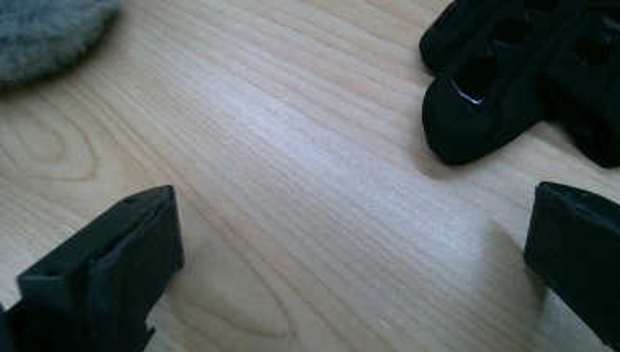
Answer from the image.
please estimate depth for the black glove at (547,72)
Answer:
10.3 centimetres
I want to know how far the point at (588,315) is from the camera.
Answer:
6.8 centimetres
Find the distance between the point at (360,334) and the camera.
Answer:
8.8 centimetres
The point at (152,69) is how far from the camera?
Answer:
12.7 centimetres
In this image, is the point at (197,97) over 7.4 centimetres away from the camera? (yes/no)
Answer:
yes
